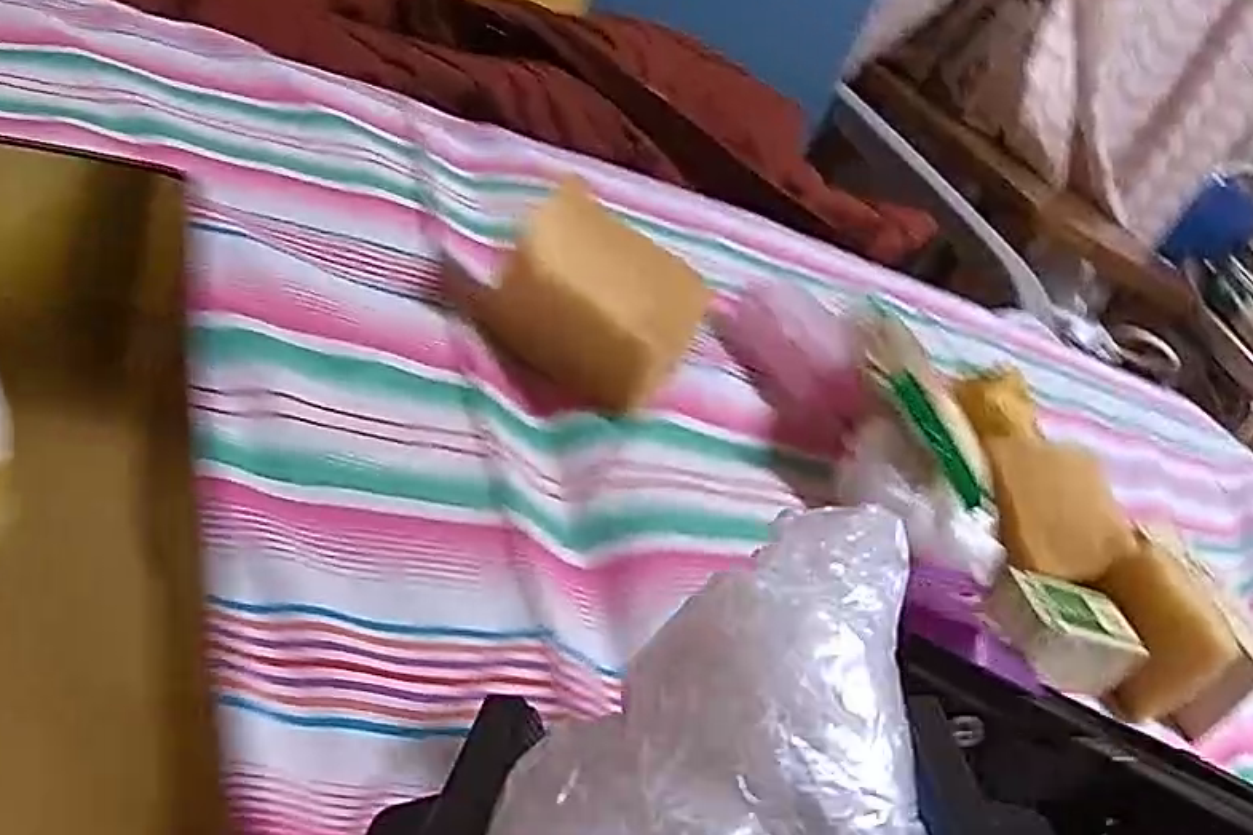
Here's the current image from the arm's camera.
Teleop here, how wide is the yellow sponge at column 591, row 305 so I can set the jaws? 2.7 in
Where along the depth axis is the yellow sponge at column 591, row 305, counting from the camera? 12.7 in
